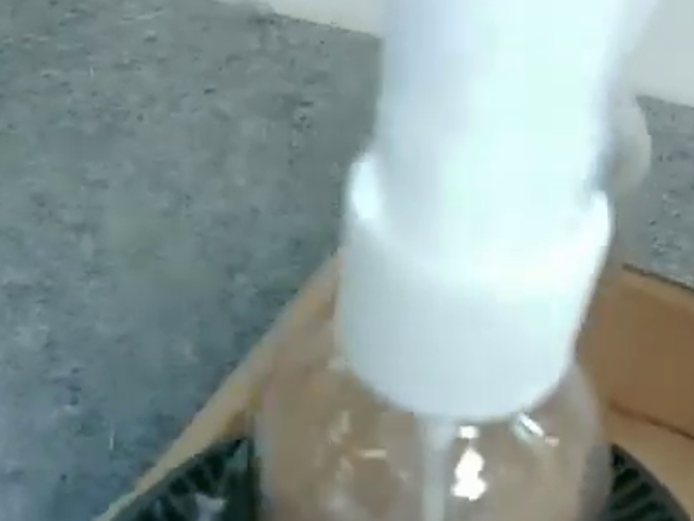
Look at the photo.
In this image, the depth of the surface at (x=639, y=513) is roughly 10.1 cm.
The Euclidean distance from the surface at (x=45, y=45) to the surface at (x=158, y=352) measures 17.1 cm.
The distance between the lens and the surface at (x=158, y=352) is 20.6 cm.
Of the surface at (x=83, y=7) and the surface at (x=239, y=520), the more remote from the camera is the surface at (x=83, y=7).
